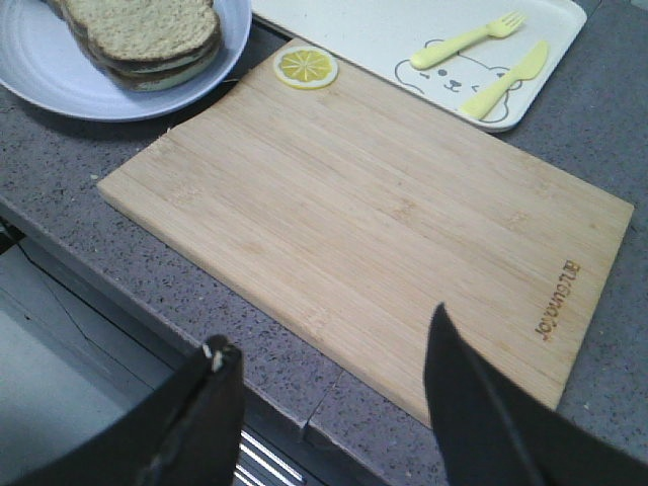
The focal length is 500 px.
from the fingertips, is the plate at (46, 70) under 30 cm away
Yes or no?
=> No
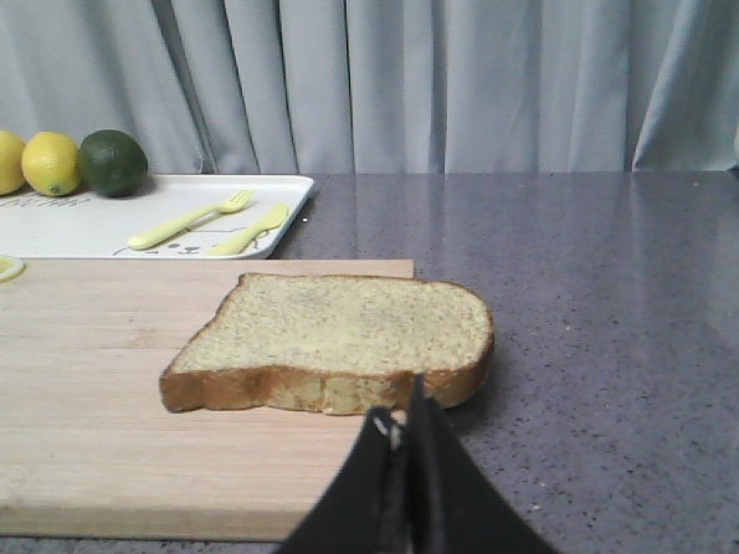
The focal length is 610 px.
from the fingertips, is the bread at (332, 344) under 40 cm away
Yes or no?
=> Yes
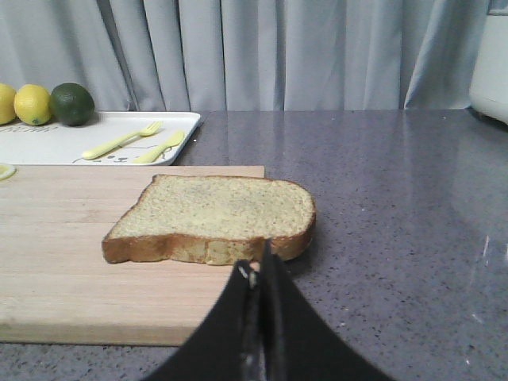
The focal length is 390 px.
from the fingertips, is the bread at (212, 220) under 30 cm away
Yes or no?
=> Yes
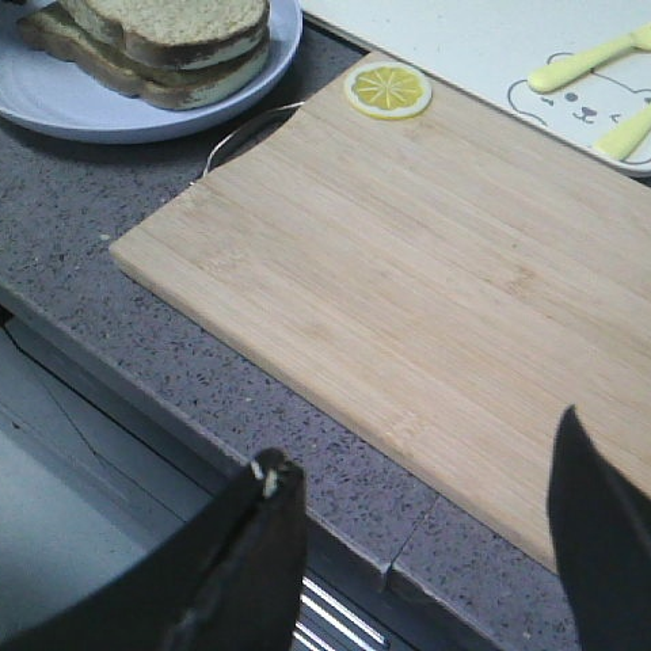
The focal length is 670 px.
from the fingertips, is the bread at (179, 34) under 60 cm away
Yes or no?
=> Yes
